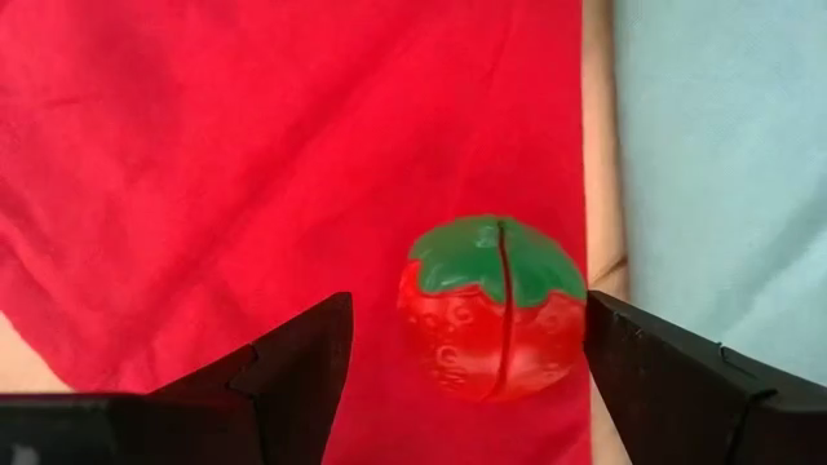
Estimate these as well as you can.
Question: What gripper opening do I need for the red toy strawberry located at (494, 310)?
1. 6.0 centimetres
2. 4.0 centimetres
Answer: 2

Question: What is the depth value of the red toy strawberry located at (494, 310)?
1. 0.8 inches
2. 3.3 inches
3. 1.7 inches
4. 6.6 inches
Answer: 2

